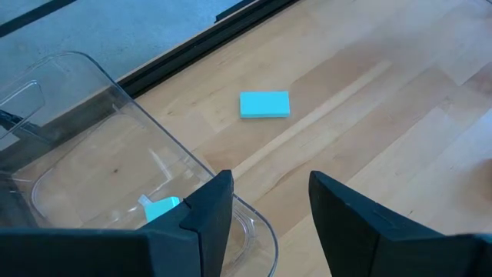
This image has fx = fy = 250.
A cursor meant for the mint-teal block at pixel 262,104 was placed on the teal block at pixel 156,208 by mistake. Which direction, as seen in this photo, corrects it: right or left? right
If a tool must reach the mint-teal block at pixel 262,104 from the side facing the teal block at pixel 156,208, is that left or right, from the camera's view? left
